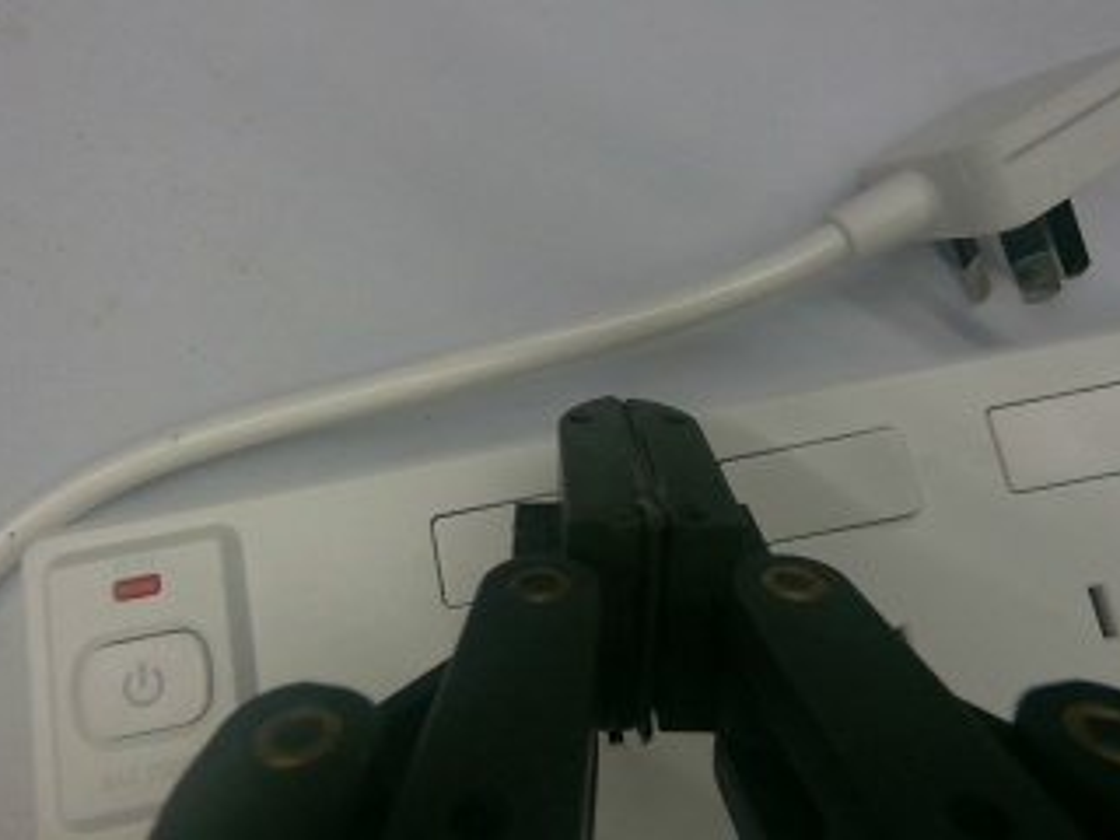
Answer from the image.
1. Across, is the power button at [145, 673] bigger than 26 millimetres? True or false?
false
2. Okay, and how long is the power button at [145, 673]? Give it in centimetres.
roughly 1.9 centimetres
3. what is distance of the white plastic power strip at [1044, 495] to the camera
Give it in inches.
roughly 4.5 inches
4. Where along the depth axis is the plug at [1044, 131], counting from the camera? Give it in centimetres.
roughly 11.4 centimetres
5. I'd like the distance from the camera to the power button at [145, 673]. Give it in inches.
roughly 4.3 inches
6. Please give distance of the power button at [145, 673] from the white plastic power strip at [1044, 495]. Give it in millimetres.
roughly 135 millimetres
